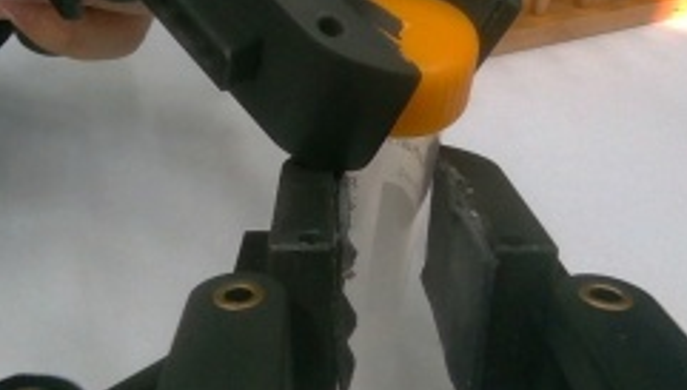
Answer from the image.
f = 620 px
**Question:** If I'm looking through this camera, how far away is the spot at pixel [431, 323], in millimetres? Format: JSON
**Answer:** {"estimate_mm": 235}

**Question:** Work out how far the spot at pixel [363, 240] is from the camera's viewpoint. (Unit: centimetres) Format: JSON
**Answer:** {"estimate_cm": 9.8}

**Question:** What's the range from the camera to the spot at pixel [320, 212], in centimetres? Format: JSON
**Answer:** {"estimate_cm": 7.9}

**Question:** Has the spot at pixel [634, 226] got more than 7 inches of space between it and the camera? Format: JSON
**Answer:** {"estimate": true}

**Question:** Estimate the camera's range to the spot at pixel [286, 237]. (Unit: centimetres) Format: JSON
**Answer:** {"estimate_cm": 7.5}

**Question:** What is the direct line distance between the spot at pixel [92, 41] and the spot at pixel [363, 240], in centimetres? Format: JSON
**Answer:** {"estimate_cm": 11.7}

